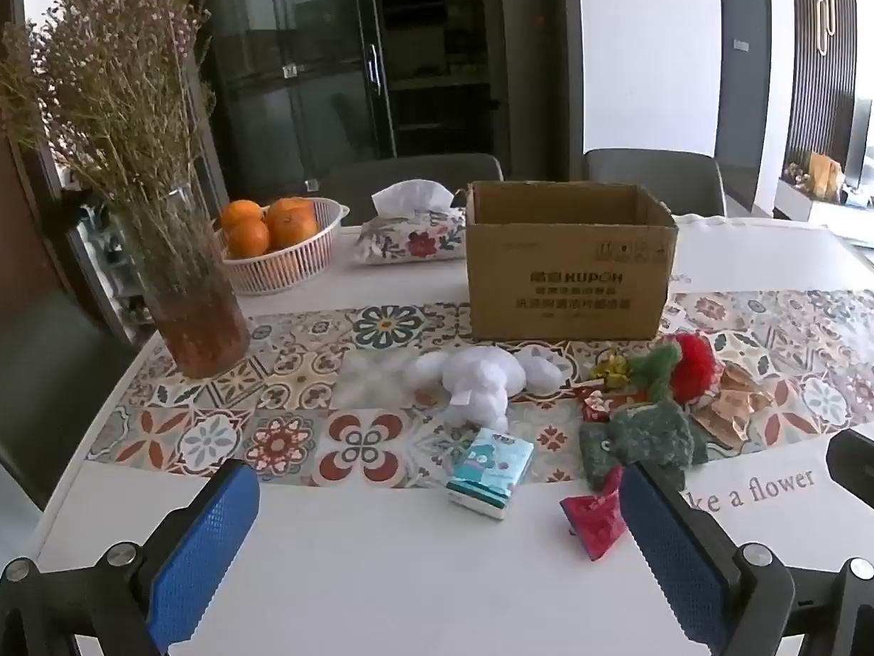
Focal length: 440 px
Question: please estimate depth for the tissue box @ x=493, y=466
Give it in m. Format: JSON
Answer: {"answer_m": 0.356}

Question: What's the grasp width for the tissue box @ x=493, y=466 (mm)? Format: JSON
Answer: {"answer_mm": 50}

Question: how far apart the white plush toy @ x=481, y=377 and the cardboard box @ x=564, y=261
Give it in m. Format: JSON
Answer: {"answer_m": 0.158}

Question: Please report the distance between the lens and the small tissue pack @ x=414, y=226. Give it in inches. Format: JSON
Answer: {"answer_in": 26.9}

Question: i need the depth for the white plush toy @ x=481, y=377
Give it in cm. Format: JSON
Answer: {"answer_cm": 39.1}

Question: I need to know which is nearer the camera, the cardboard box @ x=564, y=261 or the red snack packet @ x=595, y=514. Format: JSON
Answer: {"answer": "red snack packet"}

